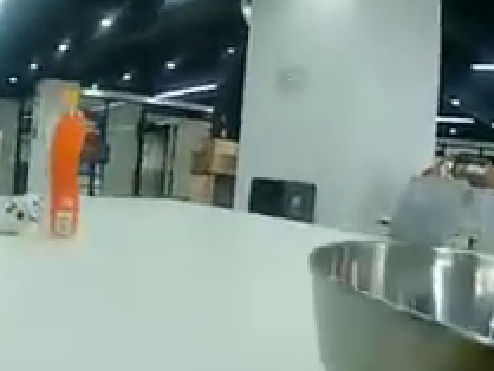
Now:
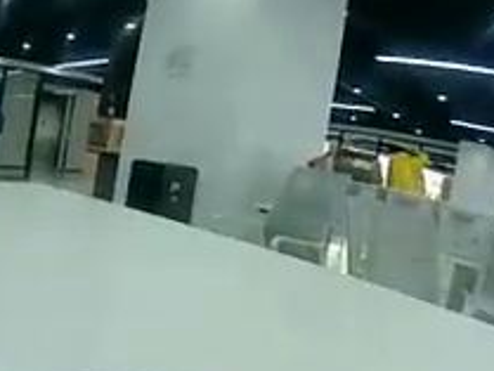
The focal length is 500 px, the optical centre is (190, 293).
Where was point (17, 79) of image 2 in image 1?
[120, 110]
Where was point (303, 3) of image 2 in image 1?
[400, 16]
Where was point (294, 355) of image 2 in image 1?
hidden
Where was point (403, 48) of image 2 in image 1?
out of view
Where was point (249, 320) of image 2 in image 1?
hidden
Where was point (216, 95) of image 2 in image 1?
[327, 111]
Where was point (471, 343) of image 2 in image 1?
out of view
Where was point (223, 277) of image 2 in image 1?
hidden
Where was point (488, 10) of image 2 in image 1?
out of view
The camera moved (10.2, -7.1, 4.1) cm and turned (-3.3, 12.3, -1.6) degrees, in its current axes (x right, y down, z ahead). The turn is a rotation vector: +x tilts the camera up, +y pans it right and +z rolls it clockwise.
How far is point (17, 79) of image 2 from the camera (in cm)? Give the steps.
In image 1: (120, 110)
Lens distortion: too large to triangulate
Estimated depth ≈ 567.6 cm
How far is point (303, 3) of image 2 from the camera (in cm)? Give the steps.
In image 1: (400, 16)
Lens distortion: too large to triangulate
Estimated depth ≈ 295.9 cm
